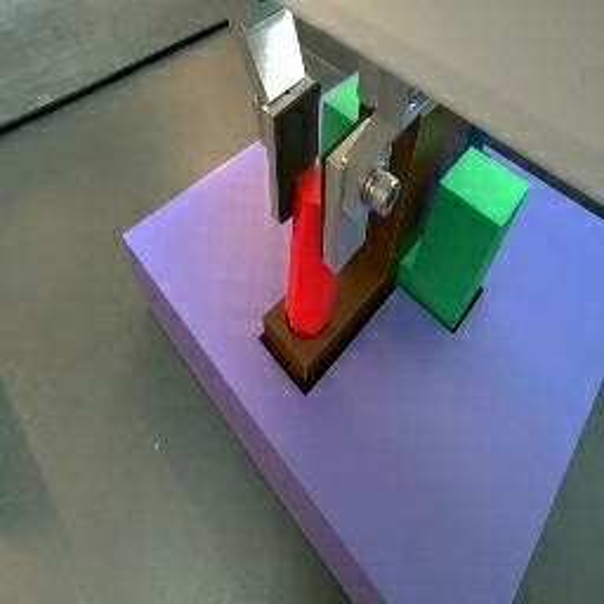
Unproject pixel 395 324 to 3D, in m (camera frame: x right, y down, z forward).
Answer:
(0.052, 0.009, 0.193)

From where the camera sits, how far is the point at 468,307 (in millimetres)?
205

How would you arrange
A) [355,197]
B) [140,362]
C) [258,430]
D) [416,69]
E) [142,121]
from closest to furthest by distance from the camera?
1. [416,69]
2. [355,197]
3. [258,430]
4. [140,362]
5. [142,121]

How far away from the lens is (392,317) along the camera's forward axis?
0.195m

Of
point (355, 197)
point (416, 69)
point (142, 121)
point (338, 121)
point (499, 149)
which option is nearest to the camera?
point (416, 69)

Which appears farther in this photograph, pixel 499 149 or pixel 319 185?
pixel 499 149

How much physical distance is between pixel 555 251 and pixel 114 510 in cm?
27.8

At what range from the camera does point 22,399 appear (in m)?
0.224

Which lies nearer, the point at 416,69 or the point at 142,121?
the point at 416,69

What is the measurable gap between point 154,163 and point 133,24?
0.161 meters

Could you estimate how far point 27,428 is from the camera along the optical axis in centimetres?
21.6

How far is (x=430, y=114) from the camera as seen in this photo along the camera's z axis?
0.465 ft

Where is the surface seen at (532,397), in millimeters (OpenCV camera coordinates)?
(114, 35, 175)

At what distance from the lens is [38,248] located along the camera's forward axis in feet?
0.924

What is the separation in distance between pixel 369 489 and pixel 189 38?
44.1 centimetres

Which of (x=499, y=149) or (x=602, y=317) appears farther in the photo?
(x=499, y=149)

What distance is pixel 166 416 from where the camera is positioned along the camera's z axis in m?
0.222

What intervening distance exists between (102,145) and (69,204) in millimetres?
63

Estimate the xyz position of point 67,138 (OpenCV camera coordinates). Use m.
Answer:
(-0.218, -0.117, 0.348)

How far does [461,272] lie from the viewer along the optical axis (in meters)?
0.172

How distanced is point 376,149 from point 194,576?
0.568 feet

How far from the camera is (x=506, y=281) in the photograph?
0.209 m

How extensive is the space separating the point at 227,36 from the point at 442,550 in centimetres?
46.5
